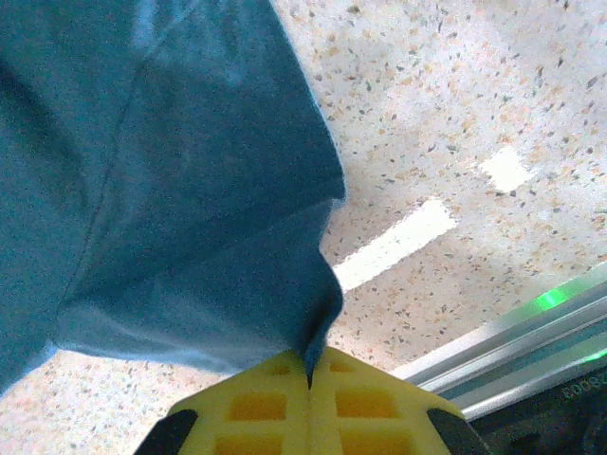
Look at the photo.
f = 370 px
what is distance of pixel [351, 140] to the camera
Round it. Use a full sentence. The distance from the camera to pixel [351, 140] is 16 cm.
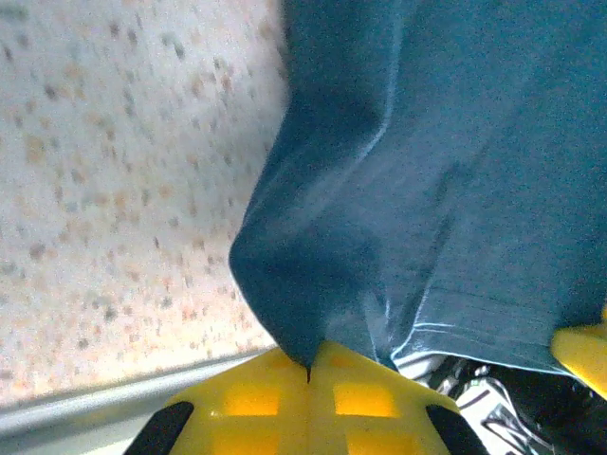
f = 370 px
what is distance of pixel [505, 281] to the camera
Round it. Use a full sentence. The distance from the camera to pixel [505, 281] is 18 cm.
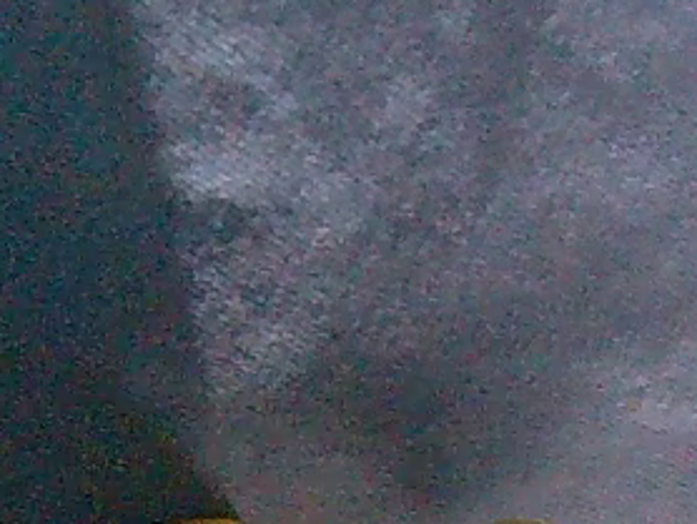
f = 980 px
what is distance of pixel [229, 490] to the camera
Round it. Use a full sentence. The distance from the camera to pixel [229, 490] is 9 cm.
